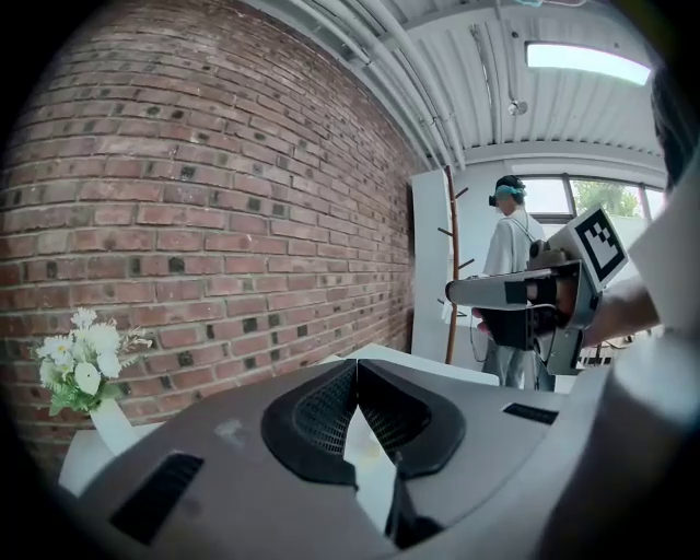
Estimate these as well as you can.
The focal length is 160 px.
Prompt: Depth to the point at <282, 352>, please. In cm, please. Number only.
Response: 50.3

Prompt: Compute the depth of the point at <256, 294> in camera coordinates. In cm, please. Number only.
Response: 44.0

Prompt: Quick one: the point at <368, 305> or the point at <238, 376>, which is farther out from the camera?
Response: point at <368, 305>

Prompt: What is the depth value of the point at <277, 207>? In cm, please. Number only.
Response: 47.4

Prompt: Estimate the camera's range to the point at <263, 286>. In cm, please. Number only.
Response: 45.5

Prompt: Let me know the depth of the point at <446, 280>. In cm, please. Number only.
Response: 106.4

